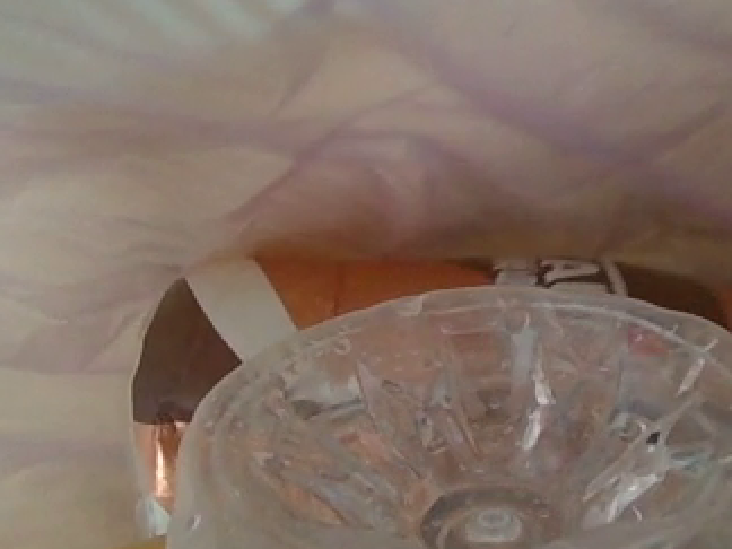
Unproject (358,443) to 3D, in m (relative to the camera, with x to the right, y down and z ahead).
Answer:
(-0.001, 0.017, 0.093)

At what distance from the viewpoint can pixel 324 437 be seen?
9.3 cm

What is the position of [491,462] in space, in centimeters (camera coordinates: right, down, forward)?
(1.3, 1.9, 9.1)

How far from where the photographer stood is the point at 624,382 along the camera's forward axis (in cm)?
9.1

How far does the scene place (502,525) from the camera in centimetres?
8.6

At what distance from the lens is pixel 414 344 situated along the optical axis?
9.6cm

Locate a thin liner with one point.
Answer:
(457,5)

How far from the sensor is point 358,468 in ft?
0.299

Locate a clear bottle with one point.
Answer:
[502,547]

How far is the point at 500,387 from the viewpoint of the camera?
94mm

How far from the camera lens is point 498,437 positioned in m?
0.092

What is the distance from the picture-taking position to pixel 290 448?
0.092 meters
